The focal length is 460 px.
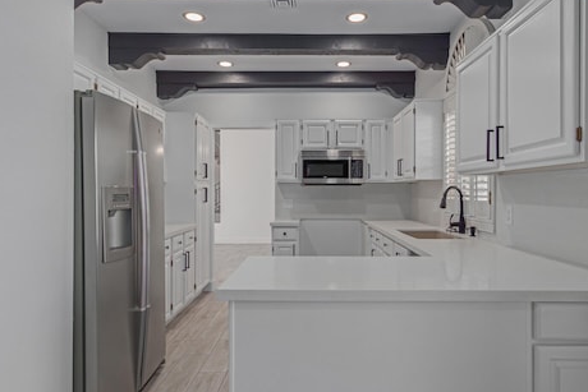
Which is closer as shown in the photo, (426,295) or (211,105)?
(426,295)

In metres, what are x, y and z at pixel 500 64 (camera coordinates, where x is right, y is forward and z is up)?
(1.00, 2.17, 0.63)

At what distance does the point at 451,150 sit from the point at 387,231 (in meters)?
0.90

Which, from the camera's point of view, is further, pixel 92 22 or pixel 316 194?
pixel 316 194

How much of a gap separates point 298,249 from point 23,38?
395 centimetres

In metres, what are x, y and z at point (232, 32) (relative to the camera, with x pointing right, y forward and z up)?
(-0.54, 4.03, 1.43)

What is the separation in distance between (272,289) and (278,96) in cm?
458

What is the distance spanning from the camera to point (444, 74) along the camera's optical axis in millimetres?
4294

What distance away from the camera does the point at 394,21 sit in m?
3.73

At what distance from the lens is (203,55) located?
184 inches

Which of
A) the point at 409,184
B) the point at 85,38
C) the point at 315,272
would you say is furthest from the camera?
the point at 409,184

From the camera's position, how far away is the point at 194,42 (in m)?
4.11

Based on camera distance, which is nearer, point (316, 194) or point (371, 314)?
point (371, 314)

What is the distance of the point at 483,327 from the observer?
4.99ft

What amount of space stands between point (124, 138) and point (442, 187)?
2.85 metres

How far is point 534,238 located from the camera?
2411mm

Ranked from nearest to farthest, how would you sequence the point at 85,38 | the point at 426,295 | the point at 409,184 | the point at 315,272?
the point at 426,295 < the point at 315,272 < the point at 85,38 < the point at 409,184

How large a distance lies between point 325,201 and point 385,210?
77 centimetres

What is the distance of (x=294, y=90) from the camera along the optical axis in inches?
229

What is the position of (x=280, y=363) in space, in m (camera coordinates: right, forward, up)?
(-0.04, 1.55, -0.57)

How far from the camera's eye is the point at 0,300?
5.56ft

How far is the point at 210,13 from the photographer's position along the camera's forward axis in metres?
3.59

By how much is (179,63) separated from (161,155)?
2.39 metres
